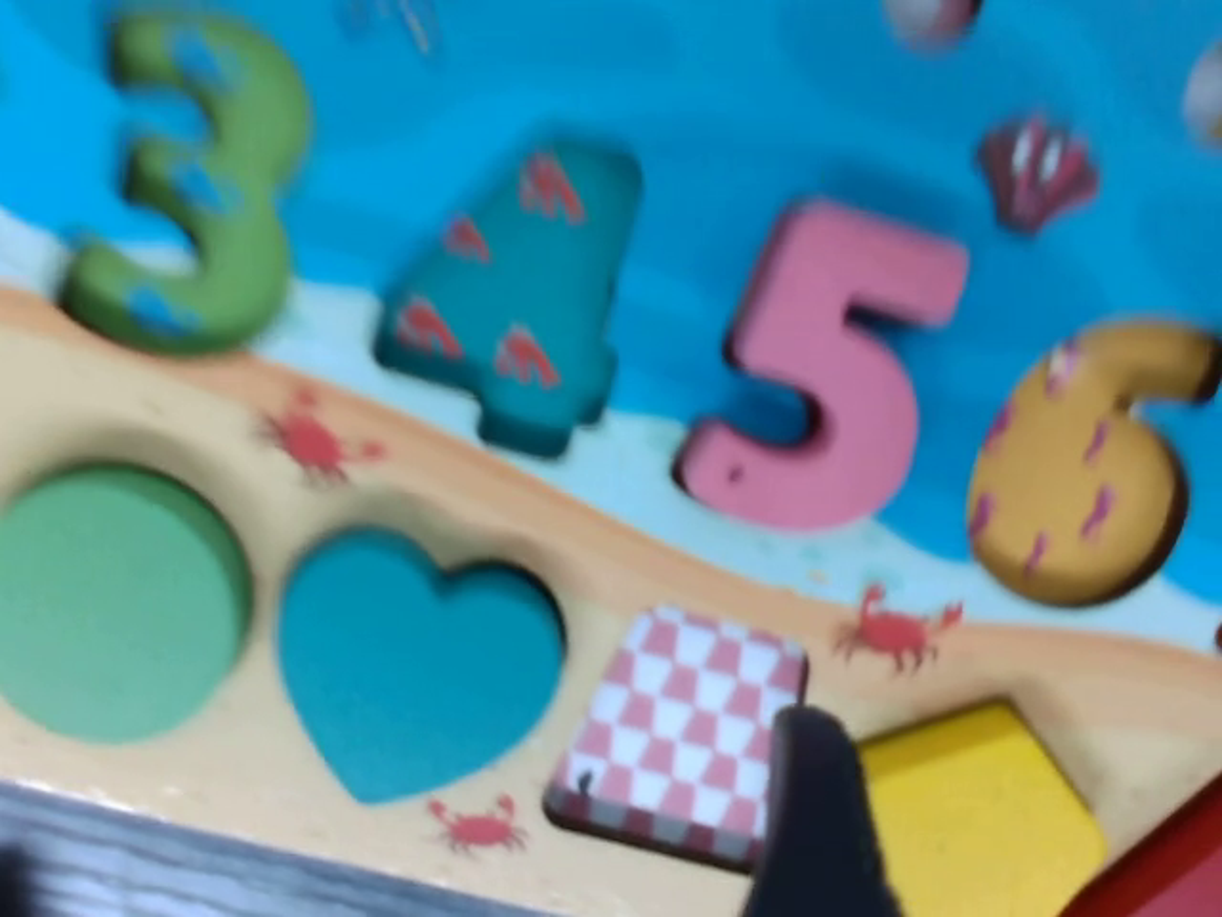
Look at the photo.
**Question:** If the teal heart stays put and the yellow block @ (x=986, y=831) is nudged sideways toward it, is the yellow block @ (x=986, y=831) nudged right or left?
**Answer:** left

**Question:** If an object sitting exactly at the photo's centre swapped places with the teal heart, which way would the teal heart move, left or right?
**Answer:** right

